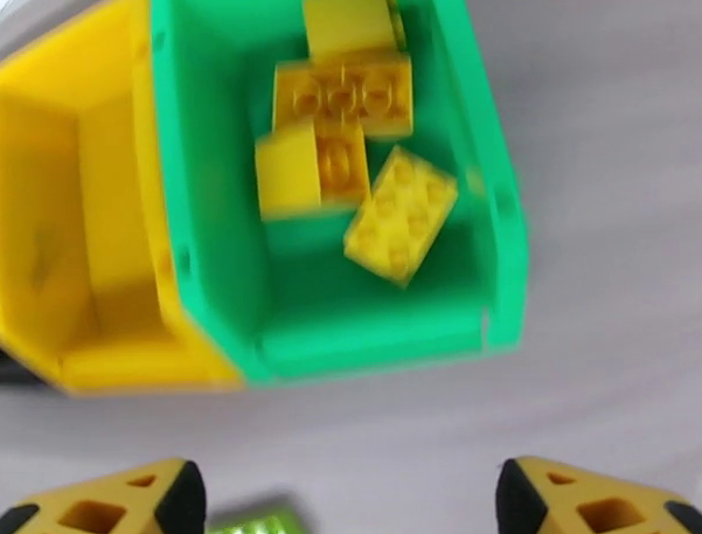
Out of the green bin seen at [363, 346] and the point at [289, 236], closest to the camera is the green bin seen at [363, 346].
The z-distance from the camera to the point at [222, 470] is twenty-six centimetres.
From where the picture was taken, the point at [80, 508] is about seven centimetres away.
